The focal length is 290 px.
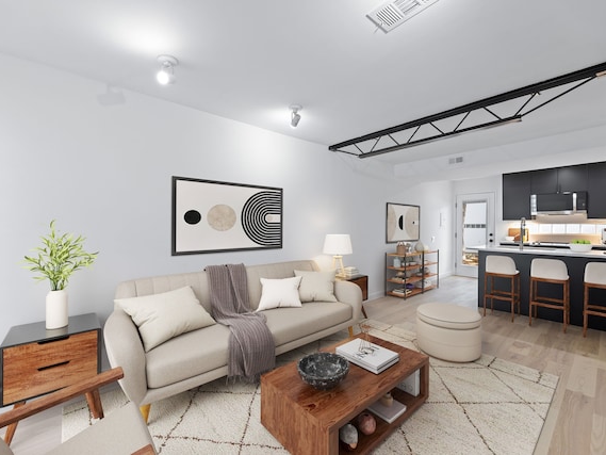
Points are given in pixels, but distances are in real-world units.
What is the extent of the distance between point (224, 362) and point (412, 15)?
2.74 m

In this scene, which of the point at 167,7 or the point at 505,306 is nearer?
the point at 167,7

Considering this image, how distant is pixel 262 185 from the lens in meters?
3.71

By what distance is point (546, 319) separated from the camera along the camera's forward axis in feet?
13.4

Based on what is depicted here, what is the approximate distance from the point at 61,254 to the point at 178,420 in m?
1.52

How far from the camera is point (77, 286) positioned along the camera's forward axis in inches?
97.1

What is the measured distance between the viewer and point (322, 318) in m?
2.99

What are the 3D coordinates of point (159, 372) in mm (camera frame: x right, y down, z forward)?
(-986, 991, 1963)

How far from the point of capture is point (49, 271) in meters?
2.17

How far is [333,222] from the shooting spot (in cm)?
466

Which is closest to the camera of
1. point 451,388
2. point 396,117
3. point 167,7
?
point 167,7

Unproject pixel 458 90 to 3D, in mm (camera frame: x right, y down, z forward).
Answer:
(1481, -1311, 2756)

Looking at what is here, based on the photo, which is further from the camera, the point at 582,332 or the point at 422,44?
the point at 582,332

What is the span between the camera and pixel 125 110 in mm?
2718

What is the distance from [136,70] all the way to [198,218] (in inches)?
57.4

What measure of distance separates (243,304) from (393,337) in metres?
1.84

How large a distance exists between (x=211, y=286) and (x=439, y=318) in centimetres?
231

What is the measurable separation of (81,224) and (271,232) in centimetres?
199

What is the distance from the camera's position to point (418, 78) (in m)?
2.53

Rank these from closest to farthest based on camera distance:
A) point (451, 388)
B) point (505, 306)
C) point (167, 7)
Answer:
point (167, 7)
point (451, 388)
point (505, 306)

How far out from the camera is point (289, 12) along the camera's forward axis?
1.74 m

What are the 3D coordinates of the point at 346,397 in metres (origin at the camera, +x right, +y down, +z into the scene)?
(0.25, 0.99, 1.68)

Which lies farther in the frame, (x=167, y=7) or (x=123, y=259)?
(x=123, y=259)
